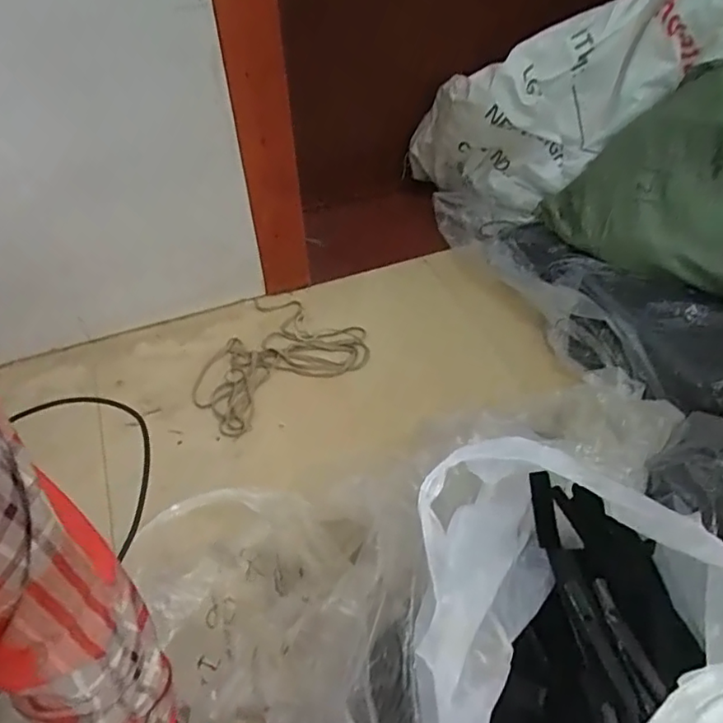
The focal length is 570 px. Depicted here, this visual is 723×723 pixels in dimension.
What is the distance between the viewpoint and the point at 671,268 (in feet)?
2.810

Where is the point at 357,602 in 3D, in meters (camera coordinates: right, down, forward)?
(-0.003, 0.202, 0.480)

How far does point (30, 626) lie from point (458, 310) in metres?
0.872

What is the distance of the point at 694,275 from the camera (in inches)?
33.27

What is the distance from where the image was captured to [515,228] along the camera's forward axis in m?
1.024

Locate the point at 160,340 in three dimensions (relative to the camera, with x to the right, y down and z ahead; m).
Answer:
(-0.330, -0.035, 0.943)

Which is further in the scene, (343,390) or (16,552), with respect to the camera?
(343,390)

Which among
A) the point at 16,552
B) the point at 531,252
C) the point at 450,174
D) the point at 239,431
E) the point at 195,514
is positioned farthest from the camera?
the point at 450,174

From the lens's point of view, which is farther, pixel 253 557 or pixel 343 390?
pixel 343 390

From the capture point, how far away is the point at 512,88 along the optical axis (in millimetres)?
899

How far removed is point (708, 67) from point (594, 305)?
558mm

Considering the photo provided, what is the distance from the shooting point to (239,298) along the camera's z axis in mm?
979

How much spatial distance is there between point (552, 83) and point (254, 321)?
0.691 meters

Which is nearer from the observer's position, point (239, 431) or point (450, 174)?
point (239, 431)

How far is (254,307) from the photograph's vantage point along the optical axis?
968 millimetres

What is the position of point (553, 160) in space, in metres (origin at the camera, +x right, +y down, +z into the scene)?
(0.352, -0.368, 1.047)

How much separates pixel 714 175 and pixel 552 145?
0.961 ft

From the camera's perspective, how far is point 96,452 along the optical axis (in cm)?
79.5

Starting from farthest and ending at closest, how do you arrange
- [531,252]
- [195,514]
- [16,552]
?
[531,252] → [195,514] → [16,552]

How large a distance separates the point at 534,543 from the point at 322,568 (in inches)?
8.75

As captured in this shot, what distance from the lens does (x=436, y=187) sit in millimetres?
1147

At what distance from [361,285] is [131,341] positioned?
1.445ft

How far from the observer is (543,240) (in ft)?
3.233
